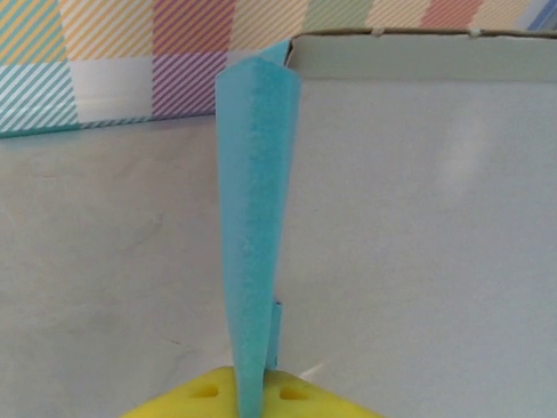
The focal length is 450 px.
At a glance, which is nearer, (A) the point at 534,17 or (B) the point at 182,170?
(B) the point at 182,170

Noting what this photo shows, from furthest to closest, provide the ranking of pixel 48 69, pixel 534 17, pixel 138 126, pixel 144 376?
pixel 534 17 → pixel 138 126 → pixel 48 69 → pixel 144 376

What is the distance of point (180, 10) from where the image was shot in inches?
18.07

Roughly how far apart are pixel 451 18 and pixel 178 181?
428mm

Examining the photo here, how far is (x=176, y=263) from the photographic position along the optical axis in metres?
0.439

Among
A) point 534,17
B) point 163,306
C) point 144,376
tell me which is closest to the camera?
point 144,376

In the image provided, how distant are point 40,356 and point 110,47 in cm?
31.0

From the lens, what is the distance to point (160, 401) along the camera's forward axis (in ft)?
0.242

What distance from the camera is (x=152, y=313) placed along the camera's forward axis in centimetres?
40.4

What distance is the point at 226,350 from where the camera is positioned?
15.94 inches

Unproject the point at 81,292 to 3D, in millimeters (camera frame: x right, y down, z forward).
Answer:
(-182, 77, 398)

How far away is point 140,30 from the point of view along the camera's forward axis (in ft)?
1.505

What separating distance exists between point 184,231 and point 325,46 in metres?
0.414

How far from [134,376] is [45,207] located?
197 mm

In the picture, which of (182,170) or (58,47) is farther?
(182,170)

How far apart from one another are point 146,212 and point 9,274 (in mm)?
142

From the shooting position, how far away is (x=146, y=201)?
472 millimetres

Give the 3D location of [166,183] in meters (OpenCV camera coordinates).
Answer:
(-0.125, -0.028, 0.491)

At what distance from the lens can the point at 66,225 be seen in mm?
433

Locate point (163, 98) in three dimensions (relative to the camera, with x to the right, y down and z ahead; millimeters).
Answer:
(-139, -133, 540)

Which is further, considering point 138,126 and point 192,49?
point 138,126

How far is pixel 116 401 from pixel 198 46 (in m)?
0.373

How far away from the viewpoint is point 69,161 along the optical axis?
477 mm
